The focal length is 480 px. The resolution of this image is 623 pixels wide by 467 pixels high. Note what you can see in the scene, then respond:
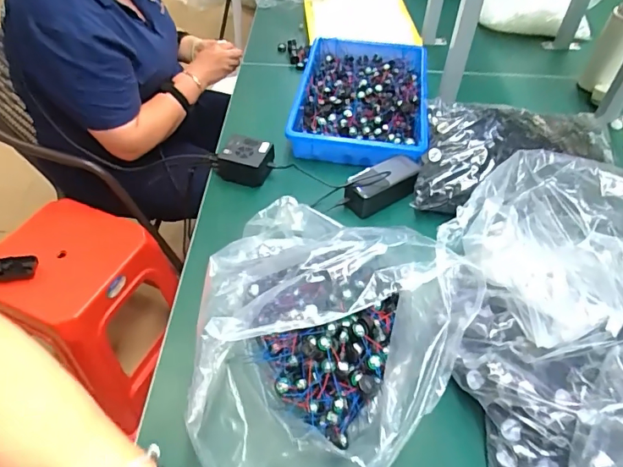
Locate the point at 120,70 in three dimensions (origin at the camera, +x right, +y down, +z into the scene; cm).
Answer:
(-38.4, -32.8, 96.2)

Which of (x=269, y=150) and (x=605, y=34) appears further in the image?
(x=605, y=34)

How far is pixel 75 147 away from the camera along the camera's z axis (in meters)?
1.033

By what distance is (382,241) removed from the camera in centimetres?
46.3

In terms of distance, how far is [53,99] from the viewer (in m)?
0.997

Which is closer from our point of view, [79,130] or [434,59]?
[79,130]

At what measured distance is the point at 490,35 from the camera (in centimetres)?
127.8

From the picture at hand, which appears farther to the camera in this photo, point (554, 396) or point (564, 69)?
point (564, 69)

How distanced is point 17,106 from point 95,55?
495mm

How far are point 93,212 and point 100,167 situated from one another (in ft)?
0.488

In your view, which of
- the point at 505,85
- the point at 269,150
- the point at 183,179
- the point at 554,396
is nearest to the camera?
the point at 554,396

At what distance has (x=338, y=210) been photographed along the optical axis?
0.782 metres

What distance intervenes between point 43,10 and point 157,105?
0.875ft

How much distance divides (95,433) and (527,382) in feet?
1.339

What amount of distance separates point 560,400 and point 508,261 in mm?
147

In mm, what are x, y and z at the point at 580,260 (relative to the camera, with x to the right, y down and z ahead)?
(303, 30, 539)

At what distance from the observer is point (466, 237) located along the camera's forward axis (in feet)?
1.644

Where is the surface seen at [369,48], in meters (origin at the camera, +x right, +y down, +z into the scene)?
(0.130, -0.413, 1.069)

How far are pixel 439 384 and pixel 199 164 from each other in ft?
1.995

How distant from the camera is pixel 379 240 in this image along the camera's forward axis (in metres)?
0.464

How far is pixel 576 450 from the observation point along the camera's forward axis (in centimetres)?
44.6

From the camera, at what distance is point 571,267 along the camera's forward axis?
521mm

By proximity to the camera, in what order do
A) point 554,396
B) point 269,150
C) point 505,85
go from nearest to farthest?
1. point 554,396
2. point 269,150
3. point 505,85
